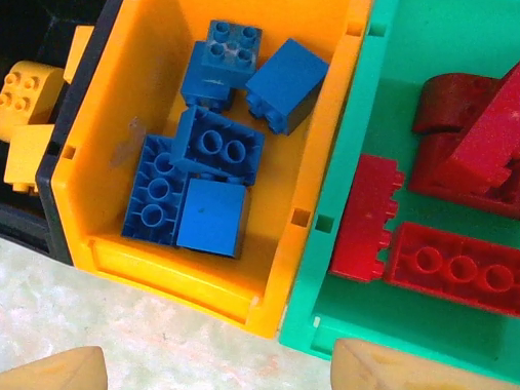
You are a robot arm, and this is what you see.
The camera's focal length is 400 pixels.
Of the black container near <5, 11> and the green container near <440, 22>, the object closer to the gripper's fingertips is the green container.
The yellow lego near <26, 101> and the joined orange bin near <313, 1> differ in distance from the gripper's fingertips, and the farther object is the yellow lego.
